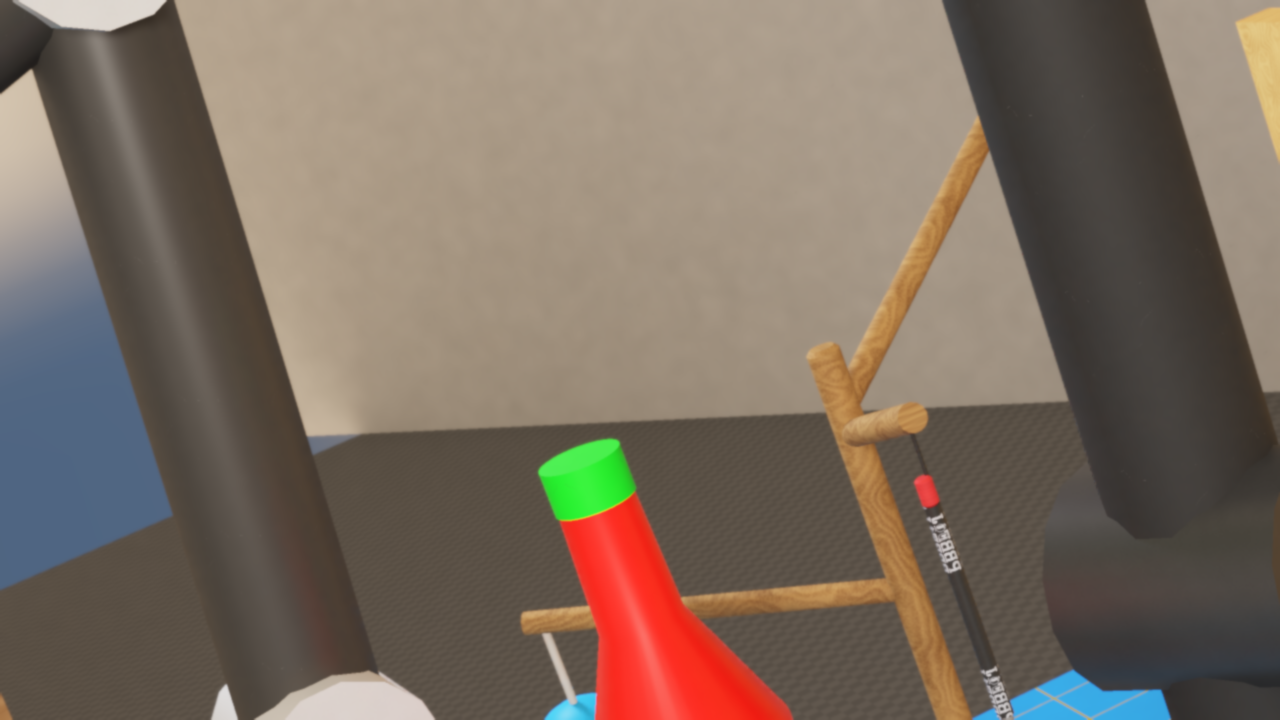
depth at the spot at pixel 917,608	116 cm
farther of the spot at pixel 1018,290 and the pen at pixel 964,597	the spot at pixel 1018,290
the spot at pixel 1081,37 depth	89 cm
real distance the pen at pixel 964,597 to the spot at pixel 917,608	9 cm
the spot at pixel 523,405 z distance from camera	520 cm
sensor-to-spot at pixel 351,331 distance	553 cm
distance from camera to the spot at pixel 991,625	337 cm
